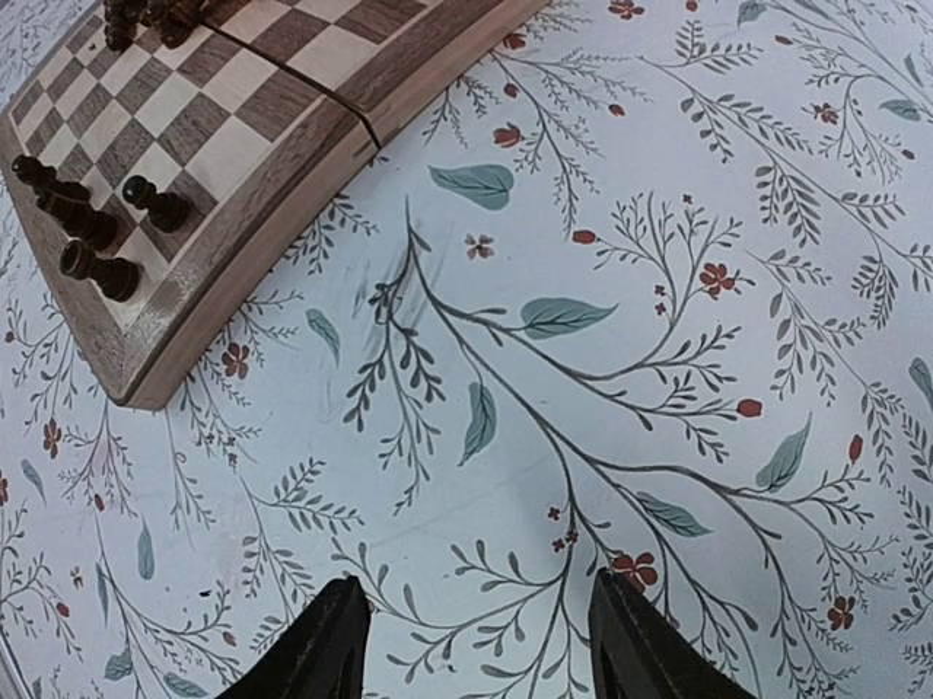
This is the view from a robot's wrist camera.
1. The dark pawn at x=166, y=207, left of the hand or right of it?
Left.
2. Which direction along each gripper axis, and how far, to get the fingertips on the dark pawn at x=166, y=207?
Left 0.113 metres, up 0.067 metres, forward 0.103 metres.
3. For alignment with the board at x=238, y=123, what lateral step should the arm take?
Left 0.093 metres.
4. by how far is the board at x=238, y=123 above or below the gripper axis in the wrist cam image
Up 0.095 metres.
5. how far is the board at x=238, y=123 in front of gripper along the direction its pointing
0.132 metres.
